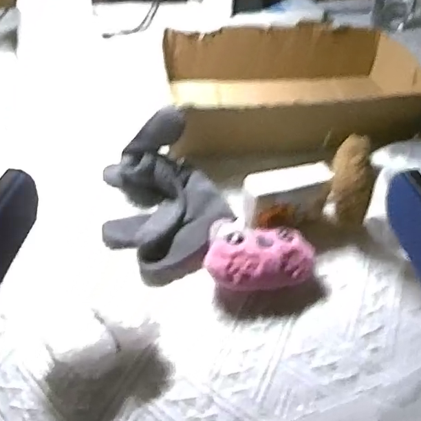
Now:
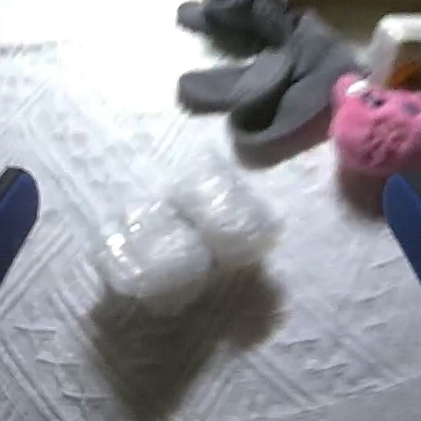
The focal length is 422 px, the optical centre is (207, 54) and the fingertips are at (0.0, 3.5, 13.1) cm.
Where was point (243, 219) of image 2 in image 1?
[140, 318]
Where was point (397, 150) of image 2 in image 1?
[251, 274]
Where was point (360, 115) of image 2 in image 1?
[224, 250]
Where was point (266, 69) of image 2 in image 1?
[162, 218]
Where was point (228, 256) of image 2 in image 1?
[126, 342]
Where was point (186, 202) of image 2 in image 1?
[101, 307]
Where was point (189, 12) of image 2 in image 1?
[110, 173]
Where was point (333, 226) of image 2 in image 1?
[210, 324]
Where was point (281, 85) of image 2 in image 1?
[174, 228]
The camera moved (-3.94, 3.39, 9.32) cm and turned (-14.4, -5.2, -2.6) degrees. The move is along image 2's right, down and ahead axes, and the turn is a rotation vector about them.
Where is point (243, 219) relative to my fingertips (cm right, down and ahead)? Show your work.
Same point in image 1: (140, 318)
Lens distortion: too large to triangulate
Depth ~ 14.1 cm
Right of the camera ~ 1.3 cm
Down from the camera ~ 5.8 cm
Offset = (right, down, depth) - fingertips = (1.3, 5.8, 14.1) - (0.0, 3.5, 13.1) = (1.3, 2.3, 1.0) cm
Would closing now pinch that exact spot? no
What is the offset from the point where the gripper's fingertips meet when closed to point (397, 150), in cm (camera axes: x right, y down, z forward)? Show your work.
Same point in image 1: (251, 274)
Lens distortion: too large to triangulate
Depth ~ 17.4 cm
Right of the camera ~ 8.6 cm
Down from the camera ~ 4.4 cm
Offset = (right, down, depth) - fingertips = (8.6, 4.4, 17.4) - (0.0, 3.5, 13.1) = (8.6, 0.9, 4.3) cm
Would closing now pinch that exact spot? no
